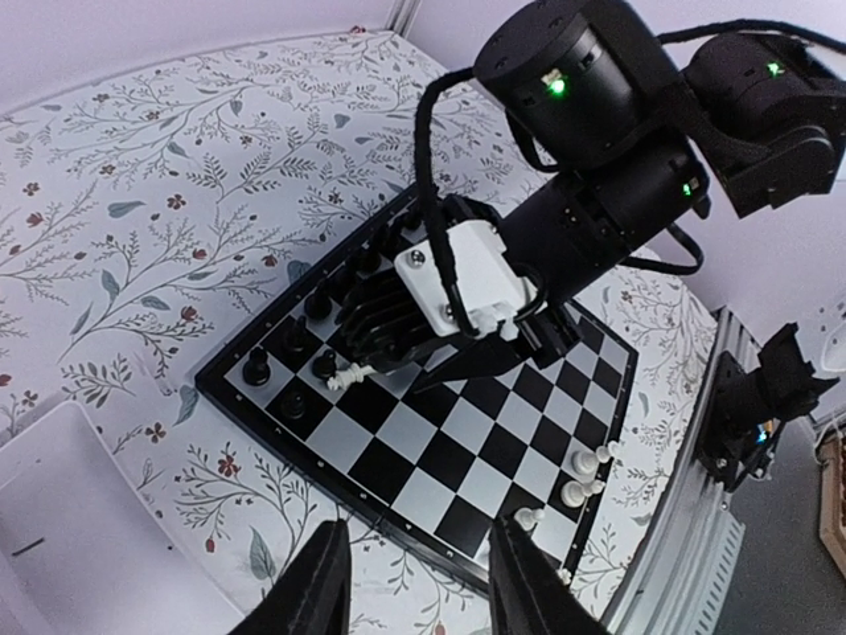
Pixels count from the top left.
**Question:** What's the sideways correction so the jaws line up with the floral table cover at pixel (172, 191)? Report lengths in cm. Answer in a sentence.
**Answer:** The left/right displacement of the floral table cover relative to the tool tip is 21.1 centimeters to the left.

**Question:** Measure the sideways offset of the board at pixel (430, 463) from the jaws. Report lengths in cm. Answer in a sentence.
**Answer:** Relative to the jaws, the side-to-side position of the board is 0.6 centimeters to the right.

**Question:** Would the gripper still be short of the board after advancing 6.5 centimeters in the direction it points?
**Answer:** Yes.

**Question:** Depth reading at the floral table cover? Report lengths in cm. Answer in a sentence.
**Answer:** Seen from the camera, the floral table cover lies at a depth of 33.4 centimeters.

**Question:** What is the vertical displacement of the floral table cover from the gripper axis in the gripper frame? Report lengths in cm. Answer in a sentence.
**Answer:** Seen from the wrist camera, the floral table cover sits off the gripper axis vertically, at 3.5 centimeters up.

